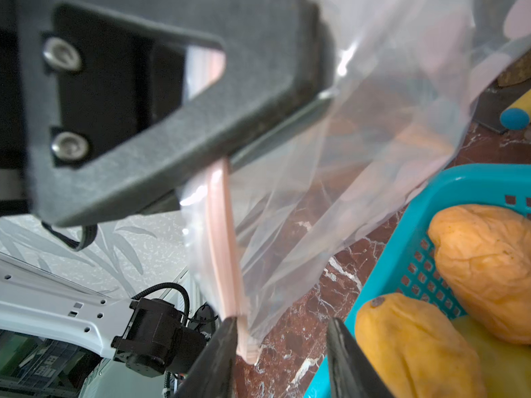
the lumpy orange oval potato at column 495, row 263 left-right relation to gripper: Right
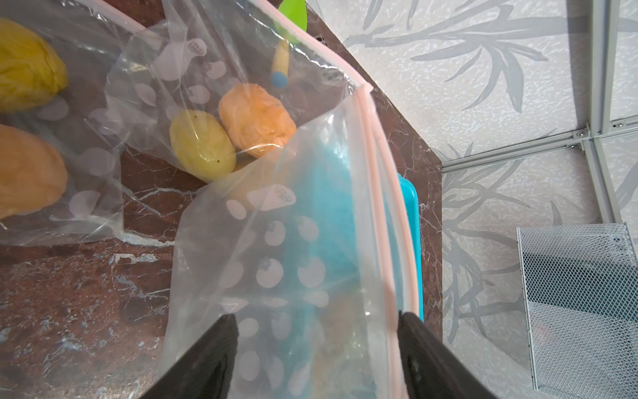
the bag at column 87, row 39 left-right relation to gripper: Left
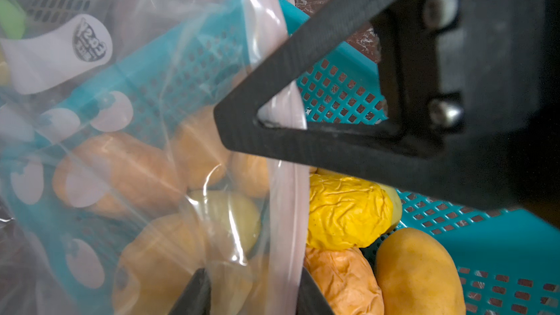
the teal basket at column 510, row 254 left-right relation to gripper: Right
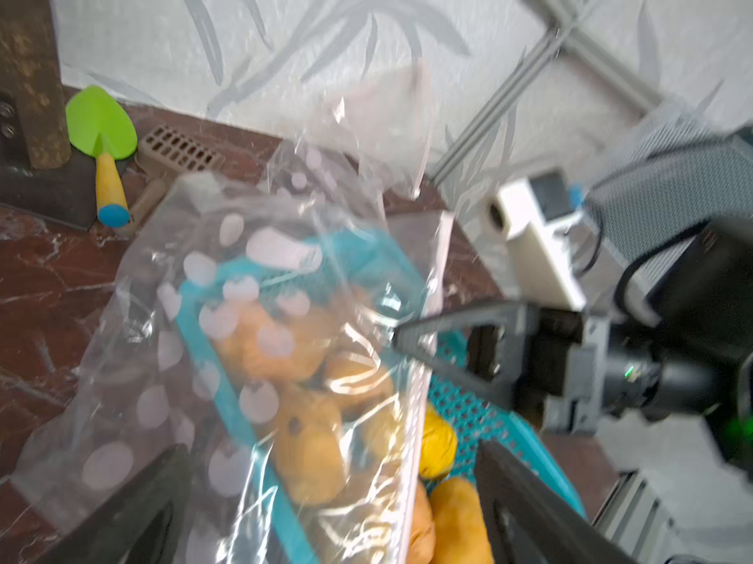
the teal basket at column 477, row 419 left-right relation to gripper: Right
